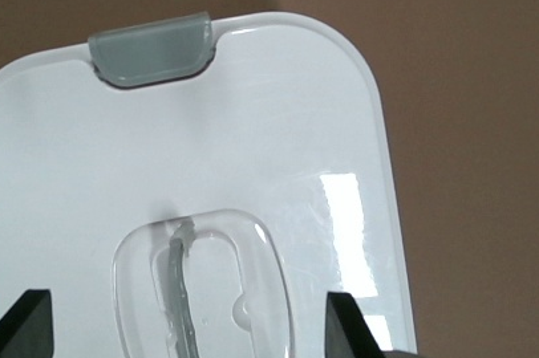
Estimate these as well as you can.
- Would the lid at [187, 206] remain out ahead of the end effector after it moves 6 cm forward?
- Yes.
